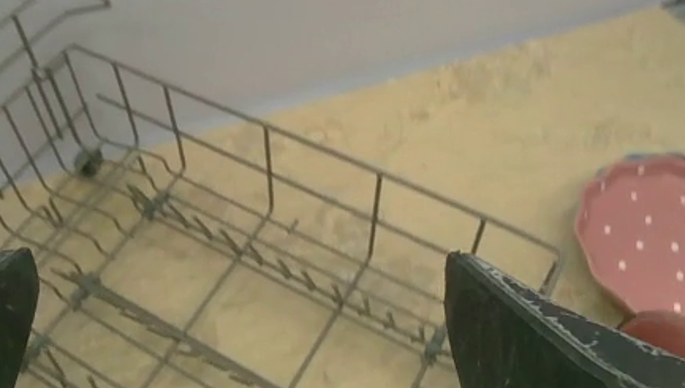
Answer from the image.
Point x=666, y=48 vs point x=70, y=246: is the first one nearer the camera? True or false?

false

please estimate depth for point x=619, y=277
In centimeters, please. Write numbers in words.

sixty-six centimetres

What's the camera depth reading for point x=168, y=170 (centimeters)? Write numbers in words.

seventy-six centimetres

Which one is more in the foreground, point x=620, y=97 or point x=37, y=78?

point x=37, y=78

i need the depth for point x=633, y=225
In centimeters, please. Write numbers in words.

sixty-nine centimetres

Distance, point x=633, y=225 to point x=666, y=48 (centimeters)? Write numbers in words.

thirty-four centimetres

